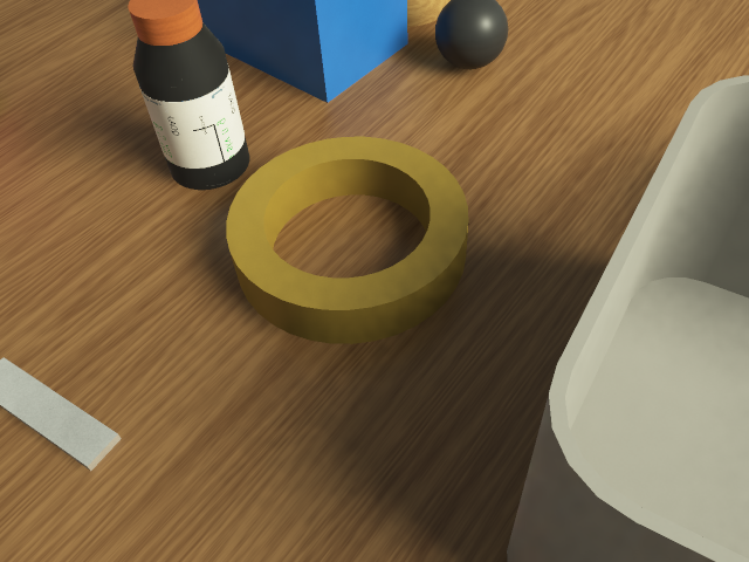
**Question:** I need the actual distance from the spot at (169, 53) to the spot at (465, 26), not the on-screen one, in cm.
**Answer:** 17cm

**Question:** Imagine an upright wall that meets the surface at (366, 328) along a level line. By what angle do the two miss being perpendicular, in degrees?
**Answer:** 90°

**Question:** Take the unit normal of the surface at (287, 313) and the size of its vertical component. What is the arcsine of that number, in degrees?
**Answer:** 0°

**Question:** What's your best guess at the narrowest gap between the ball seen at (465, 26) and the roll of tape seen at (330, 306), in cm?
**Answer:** 9cm

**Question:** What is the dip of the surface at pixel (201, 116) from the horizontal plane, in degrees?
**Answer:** 90°

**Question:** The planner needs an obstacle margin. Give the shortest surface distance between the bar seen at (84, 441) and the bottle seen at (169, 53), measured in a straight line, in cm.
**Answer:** 12cm

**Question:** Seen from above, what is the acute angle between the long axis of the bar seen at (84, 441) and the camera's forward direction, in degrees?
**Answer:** 54°

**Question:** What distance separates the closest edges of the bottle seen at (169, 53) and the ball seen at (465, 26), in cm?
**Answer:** 13cm

